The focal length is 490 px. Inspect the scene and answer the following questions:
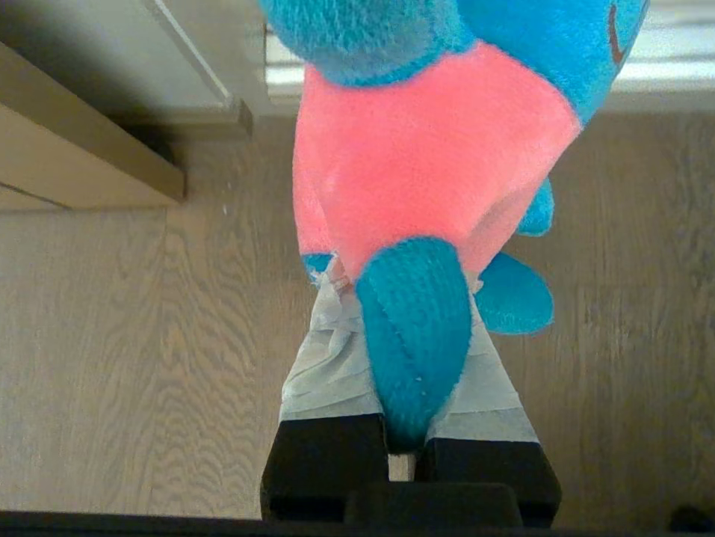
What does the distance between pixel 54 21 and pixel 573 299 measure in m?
0.615

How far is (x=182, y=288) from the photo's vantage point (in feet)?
2.069

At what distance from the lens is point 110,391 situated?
62.3cm

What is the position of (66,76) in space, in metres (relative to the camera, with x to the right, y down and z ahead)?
(-0.304, -0.200, 0.496)

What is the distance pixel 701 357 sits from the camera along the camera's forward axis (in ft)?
1.939

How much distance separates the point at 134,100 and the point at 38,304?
0.310m

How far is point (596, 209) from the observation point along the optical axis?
614 millimetres

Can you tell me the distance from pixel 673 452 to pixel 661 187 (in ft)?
1.051

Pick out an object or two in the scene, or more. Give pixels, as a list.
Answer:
- blue plush (436,149)

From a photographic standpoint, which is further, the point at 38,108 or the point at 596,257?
the point at 596,257

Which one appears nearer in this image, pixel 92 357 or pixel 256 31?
pixel 256 31

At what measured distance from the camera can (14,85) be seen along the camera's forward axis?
335 millimetres

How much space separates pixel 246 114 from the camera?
24.38 inches

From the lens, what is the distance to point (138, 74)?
49.9cm

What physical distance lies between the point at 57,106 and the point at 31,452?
484 mm

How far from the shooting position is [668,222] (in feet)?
1.995

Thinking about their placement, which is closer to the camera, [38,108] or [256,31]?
[38,108]

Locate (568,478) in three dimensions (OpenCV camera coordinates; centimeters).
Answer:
(25.1, 25.1, 58.4)
